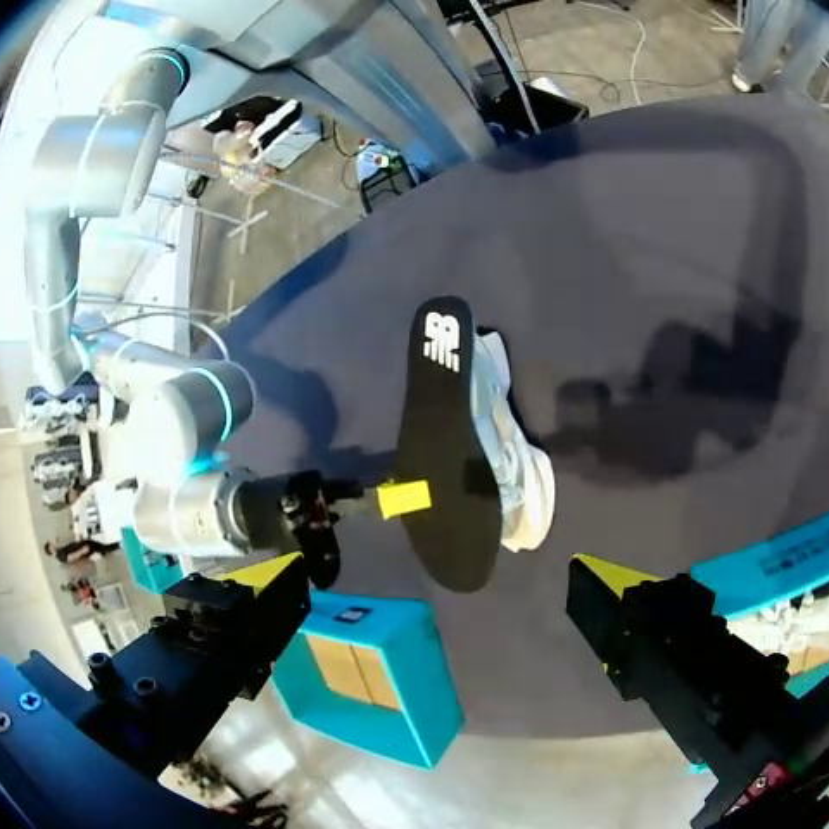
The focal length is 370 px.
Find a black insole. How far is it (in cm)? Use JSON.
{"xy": [455, 534], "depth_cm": 29.0}
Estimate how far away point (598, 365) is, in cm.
41.4
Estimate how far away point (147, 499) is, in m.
0.318
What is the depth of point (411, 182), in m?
1.008
